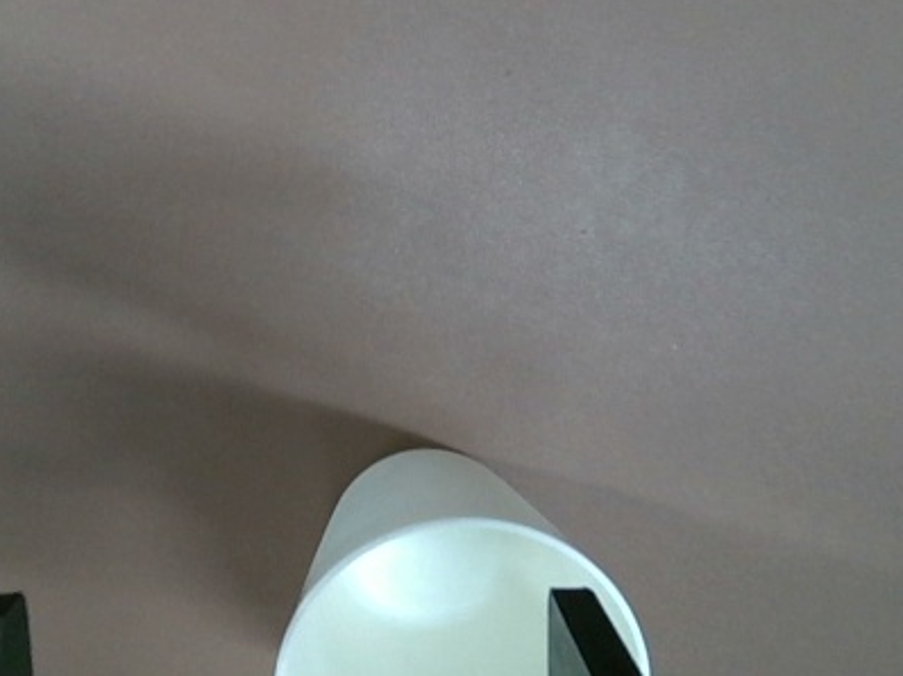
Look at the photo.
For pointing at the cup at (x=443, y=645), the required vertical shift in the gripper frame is down.
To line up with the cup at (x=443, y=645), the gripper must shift right.
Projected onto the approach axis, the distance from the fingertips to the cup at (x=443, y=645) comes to 74 mm.
